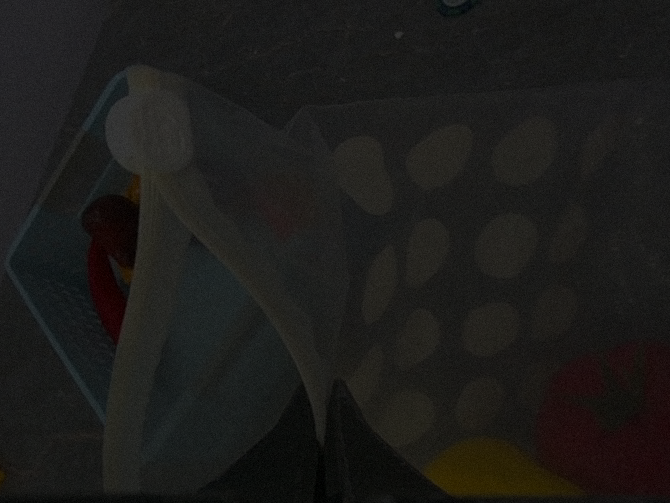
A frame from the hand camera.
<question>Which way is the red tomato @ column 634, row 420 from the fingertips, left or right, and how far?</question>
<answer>right: 15.8 cm</answer>
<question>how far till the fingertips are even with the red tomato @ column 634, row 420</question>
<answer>6.8 cm</answer>
